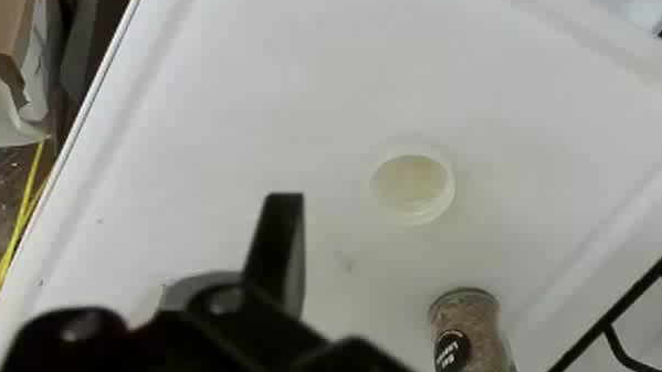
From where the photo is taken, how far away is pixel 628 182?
1.497 ft

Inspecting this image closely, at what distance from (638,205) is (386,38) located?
0.194 metres

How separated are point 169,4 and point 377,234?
6.62 inches

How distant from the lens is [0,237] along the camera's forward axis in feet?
2.151

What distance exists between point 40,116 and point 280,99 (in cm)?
24.6

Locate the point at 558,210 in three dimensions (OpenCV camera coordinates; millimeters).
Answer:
(129, 14, 457)

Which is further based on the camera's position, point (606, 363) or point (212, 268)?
point (606, 363)

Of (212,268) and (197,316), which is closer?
(197,316)

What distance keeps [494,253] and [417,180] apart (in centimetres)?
6.9

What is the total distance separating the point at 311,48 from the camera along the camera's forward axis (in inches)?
15.65

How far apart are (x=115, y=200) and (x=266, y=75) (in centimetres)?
11.0

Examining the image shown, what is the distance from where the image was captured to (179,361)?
0.114m

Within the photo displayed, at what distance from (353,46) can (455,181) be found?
0.321 ft

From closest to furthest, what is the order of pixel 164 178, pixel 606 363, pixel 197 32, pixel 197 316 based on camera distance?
pixel 197 316 < pixel 197 32 < pixel 164 178 < pixel 606 363

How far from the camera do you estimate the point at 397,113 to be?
0.417 meters

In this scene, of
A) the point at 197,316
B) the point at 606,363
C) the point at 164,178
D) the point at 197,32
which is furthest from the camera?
the point at 606,363

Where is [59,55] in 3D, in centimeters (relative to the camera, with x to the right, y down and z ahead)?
(-19.1, -9.2, 57.5)

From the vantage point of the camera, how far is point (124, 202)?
441mm

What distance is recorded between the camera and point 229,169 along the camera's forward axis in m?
0.431

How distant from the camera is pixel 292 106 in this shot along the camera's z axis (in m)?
0.413

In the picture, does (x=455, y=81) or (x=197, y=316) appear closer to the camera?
(x=197, y=316)

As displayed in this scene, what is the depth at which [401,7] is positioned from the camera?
0.388 m

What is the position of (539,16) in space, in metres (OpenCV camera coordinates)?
(0.104, -0.085, 0.394)
